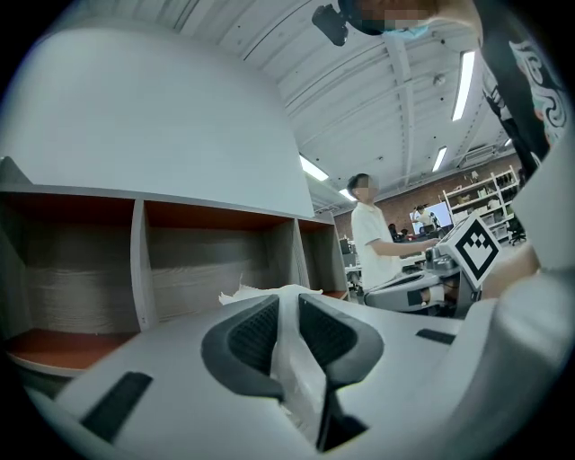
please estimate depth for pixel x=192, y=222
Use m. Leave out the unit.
0.23
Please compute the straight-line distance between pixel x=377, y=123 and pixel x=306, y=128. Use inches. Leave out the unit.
43
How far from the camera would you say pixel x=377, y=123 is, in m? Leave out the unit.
1.45
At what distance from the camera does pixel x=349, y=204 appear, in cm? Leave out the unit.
404
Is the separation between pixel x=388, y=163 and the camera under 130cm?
nope
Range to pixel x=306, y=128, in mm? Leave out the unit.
1541
